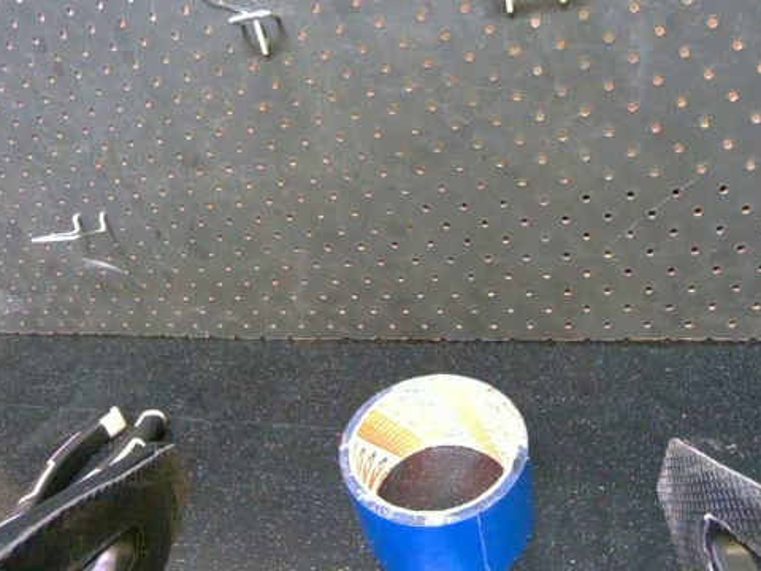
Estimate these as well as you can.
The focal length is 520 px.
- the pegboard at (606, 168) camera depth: 31 cm
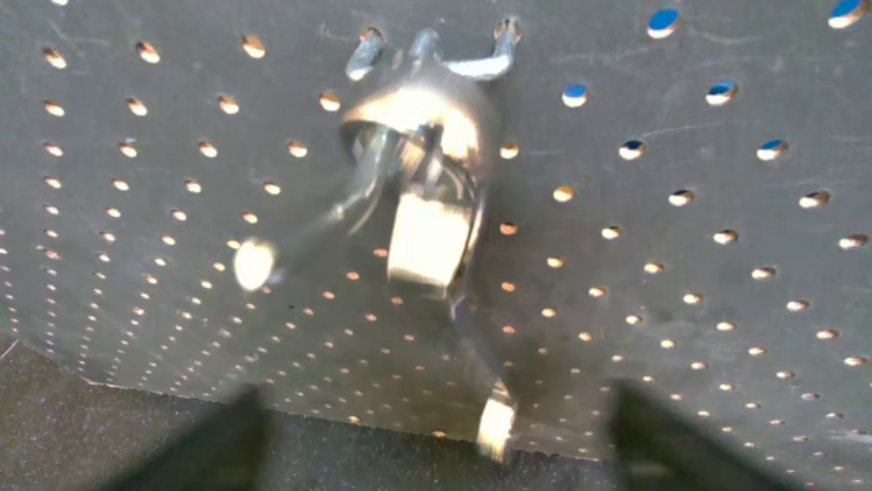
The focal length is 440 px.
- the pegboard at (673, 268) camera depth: 12 cm
